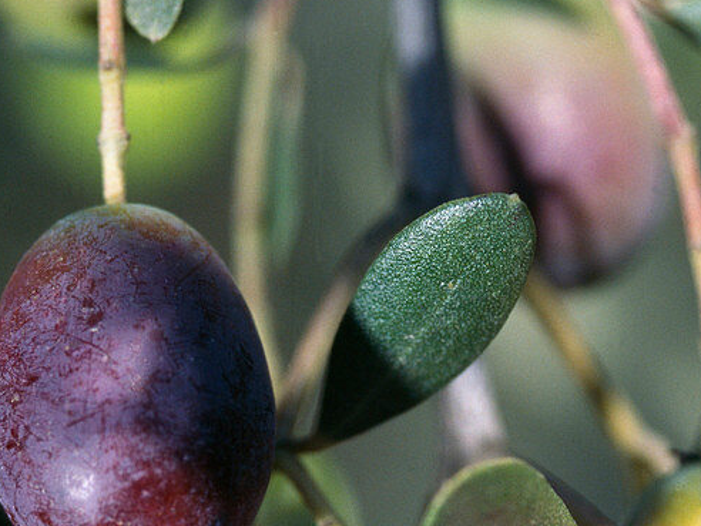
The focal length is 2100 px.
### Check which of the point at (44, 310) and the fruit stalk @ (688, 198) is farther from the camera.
Checking the point at (44, 310) against the fruit stalk @ (688, 198), the farther from the camera turns out to be the fruit stalk @ (688, 198).

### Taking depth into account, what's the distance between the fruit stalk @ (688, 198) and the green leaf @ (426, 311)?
The distance from the fruit stalk @ (688, 198) to the green leaf @ (426, 311) is 3.3 cm.

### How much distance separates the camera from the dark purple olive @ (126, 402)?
The dark purple olive @ (126, 402) has a depth from the camera of 10.8 cm.

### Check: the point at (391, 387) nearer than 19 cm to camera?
yes

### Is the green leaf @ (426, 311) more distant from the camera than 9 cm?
yes

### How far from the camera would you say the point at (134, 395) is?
The depth of the point at (134, 395) is 10.8 cm.

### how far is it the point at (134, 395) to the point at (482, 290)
The direct distance between the point at (134, 395) and the point at (482, 290) works out to 2.2 cm.

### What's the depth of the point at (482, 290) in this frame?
Measured from the camera, the point at (482, 290) is 11.7 cm away.

